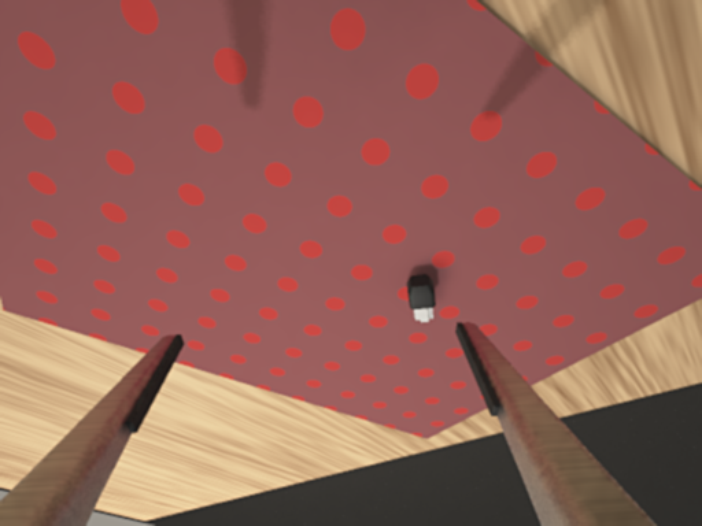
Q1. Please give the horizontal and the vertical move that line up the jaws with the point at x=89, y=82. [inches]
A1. 3.9 in left, 2.9 in up

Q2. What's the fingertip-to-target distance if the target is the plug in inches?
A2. Approx. 4.0 in

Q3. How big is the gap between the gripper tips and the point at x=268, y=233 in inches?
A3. Approx. 3.8 in

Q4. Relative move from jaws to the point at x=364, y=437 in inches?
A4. 1.2 in right, 11.4 in down, 5.7 in forward

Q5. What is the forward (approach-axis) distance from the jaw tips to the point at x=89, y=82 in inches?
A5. Approx. 3.2 in

